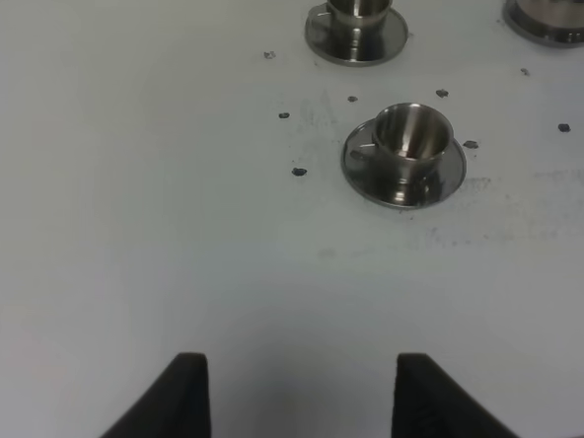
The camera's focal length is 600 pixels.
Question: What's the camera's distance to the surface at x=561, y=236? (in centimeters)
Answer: 42.7 cm

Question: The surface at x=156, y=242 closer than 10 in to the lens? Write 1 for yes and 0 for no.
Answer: 0

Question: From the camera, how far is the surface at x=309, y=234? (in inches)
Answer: 16.6 in

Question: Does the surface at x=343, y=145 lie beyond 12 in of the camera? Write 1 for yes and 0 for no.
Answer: 1

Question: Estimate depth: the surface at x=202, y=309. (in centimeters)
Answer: 38.4 cm

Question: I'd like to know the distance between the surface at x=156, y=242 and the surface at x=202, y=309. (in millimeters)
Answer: 63 mm

